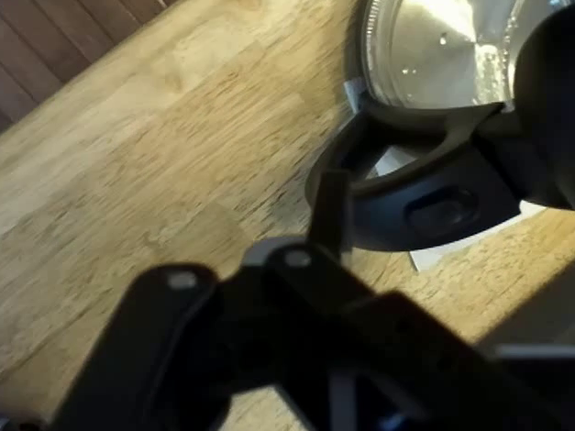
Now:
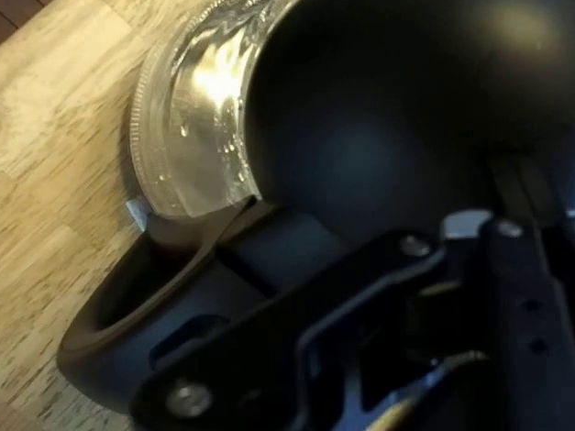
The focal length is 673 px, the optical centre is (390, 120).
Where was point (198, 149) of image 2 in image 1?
[419, 49]
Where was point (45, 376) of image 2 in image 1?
[265, 208]
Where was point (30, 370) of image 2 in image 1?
[256, 201]
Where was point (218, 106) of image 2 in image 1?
[439, 16]
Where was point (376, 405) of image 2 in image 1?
on the gripper
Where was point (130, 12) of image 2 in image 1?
out of view
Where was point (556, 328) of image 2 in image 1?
on the gripper
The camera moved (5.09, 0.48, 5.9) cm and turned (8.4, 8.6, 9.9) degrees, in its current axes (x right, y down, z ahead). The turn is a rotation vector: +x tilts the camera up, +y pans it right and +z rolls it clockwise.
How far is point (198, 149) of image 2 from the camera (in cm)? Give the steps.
Match in image 1: (419, 49)
Lens distortion: small
With the camera's turn undone = (419, 49) rotated by (-8.4, -8.6, -9.9) degrees = (314, 152)
Parallax in x = 314 - 198 = 116 px
Pixels from centre = 314 - 390 = -76 px
Depth = (focal length * move right - pixels from centre * move ahead) / parallax = (673 * 5.09 - (-76) * 5.9) / 116 = (3425.57 - (-448.4)) / 116 = 3873.97 / 116 = 33.4 cm
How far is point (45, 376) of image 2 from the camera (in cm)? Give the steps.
Match in image 1: (265, 208)
Lens distortion: small
With the camera's turn undone = (265, 208) rotated by (-8.4, -8.6, -9.9) degrees = (178, 348)
Parallax in x = 178 - 45 = 133 px
Pixels from centre = 178 - 390 = -212 px
Depth = (focal length * move right - pixels from centre * move ahead) / parallax = (673 * 5.09 - (-212) * 5.9) / 133 = (3425.57 - (-1250.8)) / 133 = 4676.37 / 133 = 35.2 cm
